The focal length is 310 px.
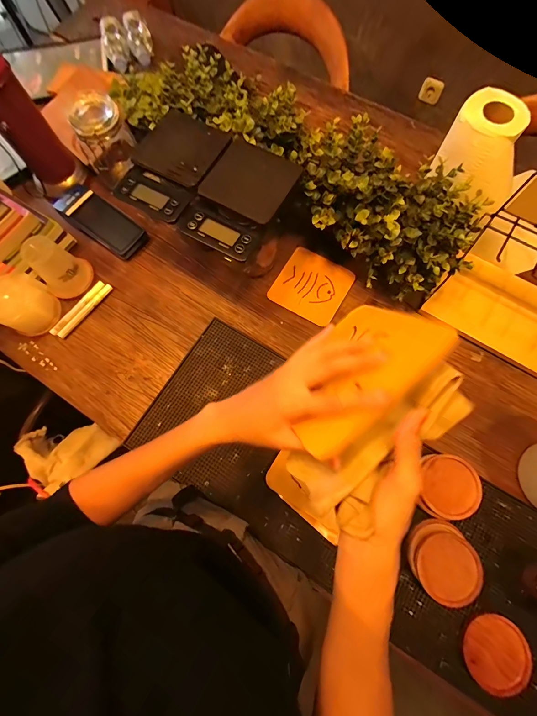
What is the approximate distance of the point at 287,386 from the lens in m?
0.28

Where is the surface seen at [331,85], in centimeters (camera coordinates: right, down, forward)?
(17.3, -74.6, 84.6)

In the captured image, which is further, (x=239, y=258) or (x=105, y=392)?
(x=105, y=392)

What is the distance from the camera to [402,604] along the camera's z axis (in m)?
0.50

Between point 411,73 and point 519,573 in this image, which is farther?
point 411,73

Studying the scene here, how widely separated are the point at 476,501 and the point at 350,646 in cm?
36.1

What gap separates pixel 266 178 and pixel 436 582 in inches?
26.92

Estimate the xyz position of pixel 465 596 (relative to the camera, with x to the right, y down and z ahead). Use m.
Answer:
(0.299, 0.361, 0.469)

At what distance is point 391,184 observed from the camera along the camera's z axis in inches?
20.56

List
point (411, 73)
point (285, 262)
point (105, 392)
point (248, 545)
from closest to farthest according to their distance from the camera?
point (248, 545), point (105, 392), point (285, 262), point (411, 73)

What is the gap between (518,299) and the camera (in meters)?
0.61

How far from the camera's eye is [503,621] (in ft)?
1.56

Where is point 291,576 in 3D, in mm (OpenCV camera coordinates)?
(33, 317, 450)

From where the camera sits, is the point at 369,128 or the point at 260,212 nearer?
the point at 260,212

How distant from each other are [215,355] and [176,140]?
37.8cm

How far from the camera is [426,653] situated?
48.1cm

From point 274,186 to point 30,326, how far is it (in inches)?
20.66

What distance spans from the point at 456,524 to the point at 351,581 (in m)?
0.38

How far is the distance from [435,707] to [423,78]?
96.59 inches

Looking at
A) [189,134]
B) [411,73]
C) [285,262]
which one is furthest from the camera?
[411,73]

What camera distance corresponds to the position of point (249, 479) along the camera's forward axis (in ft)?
1.80

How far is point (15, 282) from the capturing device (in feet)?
1.85

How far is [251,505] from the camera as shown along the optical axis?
54.0 centimetres
